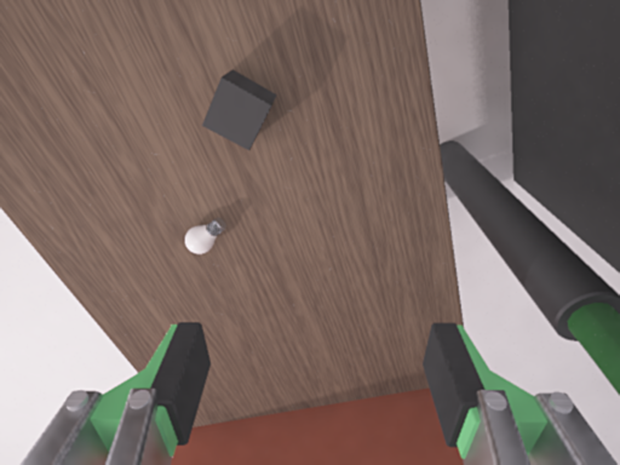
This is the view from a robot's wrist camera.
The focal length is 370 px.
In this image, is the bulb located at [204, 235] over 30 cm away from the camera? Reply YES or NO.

YES.

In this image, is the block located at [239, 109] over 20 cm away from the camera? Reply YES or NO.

YES.

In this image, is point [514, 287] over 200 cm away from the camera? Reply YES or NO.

NO.

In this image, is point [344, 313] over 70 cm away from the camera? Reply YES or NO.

NO.

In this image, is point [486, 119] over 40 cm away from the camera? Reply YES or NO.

YES.

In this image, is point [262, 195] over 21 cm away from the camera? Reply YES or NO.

YES.

